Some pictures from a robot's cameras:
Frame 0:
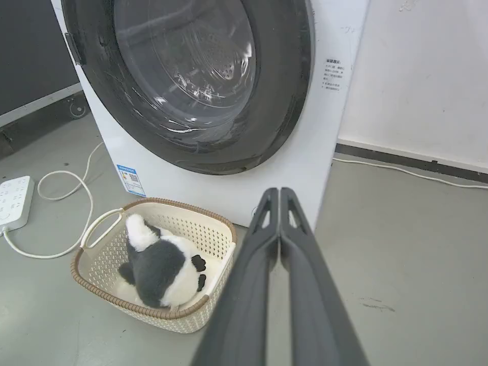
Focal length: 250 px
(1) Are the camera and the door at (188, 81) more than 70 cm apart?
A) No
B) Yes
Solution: A)
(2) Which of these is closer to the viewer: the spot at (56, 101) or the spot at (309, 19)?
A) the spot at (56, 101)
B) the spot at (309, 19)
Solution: B)
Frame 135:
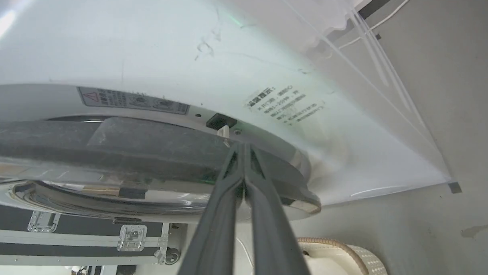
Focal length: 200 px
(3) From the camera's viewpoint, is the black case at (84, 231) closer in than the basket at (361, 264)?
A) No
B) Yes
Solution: A)
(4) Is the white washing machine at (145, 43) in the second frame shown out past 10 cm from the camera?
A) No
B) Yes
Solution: A)
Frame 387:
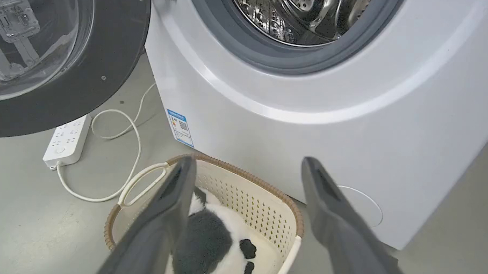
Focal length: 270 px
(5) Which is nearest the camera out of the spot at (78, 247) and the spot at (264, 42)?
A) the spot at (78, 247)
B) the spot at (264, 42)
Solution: B)
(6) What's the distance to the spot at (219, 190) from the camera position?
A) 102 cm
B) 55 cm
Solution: B)
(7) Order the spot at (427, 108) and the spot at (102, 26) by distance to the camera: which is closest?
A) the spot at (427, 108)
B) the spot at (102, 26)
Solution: A)
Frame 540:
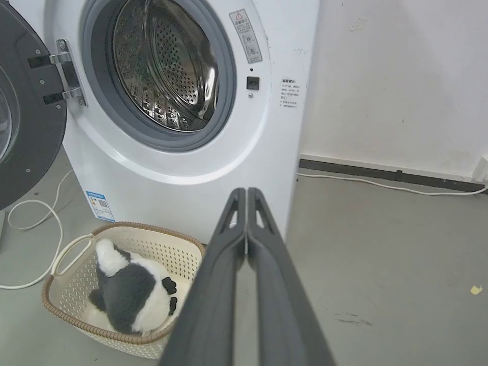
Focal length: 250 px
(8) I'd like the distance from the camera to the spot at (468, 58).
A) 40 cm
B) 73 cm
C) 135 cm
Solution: B)
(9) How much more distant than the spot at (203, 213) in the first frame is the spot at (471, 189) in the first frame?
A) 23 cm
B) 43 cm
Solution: A)
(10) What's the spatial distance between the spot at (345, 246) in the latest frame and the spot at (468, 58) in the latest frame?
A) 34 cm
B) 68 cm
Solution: B)
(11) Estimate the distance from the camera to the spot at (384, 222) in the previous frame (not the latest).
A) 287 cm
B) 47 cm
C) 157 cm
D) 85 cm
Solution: B)
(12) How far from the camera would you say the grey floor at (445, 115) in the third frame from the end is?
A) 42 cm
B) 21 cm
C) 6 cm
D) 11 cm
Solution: A)
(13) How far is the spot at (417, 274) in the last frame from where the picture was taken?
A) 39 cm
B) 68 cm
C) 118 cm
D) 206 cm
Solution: B)
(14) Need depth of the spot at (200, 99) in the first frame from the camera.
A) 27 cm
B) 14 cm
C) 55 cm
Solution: C)
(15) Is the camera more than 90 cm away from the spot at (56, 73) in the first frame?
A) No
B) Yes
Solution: B)
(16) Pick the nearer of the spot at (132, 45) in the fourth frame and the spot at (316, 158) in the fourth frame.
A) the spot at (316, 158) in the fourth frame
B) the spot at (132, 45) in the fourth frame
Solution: B)
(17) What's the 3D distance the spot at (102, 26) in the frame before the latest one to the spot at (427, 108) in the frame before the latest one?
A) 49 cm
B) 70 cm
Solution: A)
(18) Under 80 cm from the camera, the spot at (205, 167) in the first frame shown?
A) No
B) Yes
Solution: B)
